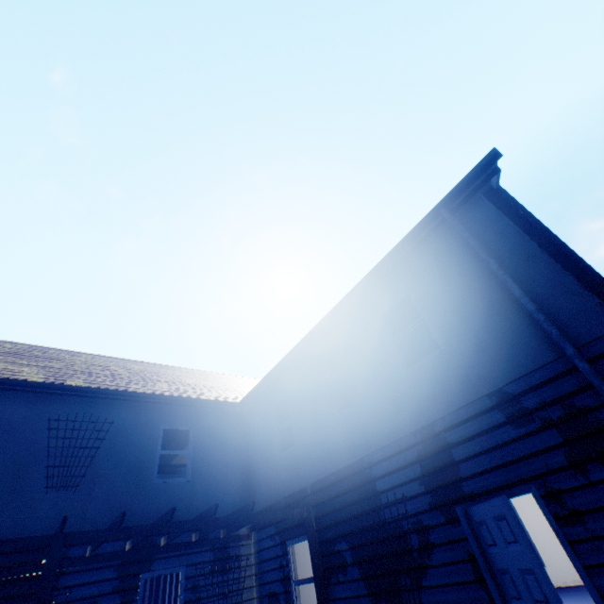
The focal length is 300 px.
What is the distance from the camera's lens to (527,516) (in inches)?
457

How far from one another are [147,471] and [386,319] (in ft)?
37.3

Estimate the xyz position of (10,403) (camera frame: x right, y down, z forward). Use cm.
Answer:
(-748, 261, 776)

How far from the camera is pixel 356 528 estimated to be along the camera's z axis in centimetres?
603

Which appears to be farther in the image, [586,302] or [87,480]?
[87,480]

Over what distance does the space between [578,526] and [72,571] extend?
30.8 feet

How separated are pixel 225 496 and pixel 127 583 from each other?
2.85 m

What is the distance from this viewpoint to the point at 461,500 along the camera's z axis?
4.67 m

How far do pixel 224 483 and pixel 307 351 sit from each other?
4.92 meters

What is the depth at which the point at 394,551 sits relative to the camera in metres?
5.29

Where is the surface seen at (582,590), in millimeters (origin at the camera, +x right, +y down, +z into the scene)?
(8600, 8831, 9250)

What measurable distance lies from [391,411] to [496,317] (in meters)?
2.68

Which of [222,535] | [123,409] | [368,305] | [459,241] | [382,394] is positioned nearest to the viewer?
[459,241]

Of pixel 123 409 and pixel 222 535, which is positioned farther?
pixel 123 409

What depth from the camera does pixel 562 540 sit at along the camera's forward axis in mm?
3646

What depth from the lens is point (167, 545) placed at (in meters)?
7.68

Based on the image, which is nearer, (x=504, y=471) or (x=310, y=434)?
(x=504, y=471)

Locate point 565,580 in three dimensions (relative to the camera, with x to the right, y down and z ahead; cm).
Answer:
(903, 954, 1034)

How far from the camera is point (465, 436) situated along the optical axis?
15.9 feet

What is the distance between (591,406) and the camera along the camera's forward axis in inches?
148

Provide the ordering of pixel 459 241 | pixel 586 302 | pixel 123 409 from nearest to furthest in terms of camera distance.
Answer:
pixel 586 302 → pixel 459 241 → pixel 123 409

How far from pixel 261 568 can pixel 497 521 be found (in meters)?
7.04

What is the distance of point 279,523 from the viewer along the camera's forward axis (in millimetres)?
8016
